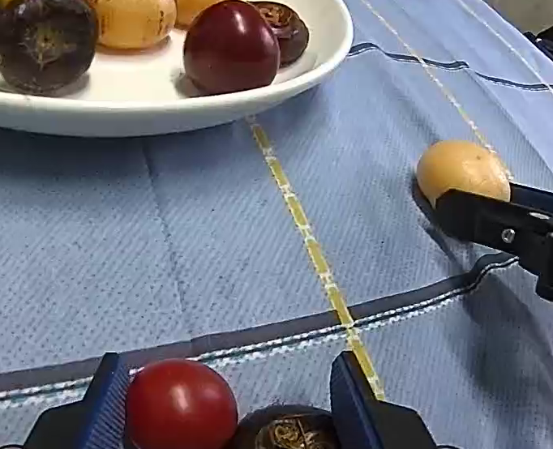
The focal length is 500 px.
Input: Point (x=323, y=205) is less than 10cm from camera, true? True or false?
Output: False
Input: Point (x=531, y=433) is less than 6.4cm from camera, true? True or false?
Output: False
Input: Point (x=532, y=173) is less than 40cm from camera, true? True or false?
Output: True
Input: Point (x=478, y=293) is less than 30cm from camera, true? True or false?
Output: True
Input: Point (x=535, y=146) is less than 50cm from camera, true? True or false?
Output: True
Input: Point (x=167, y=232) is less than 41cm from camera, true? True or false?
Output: True
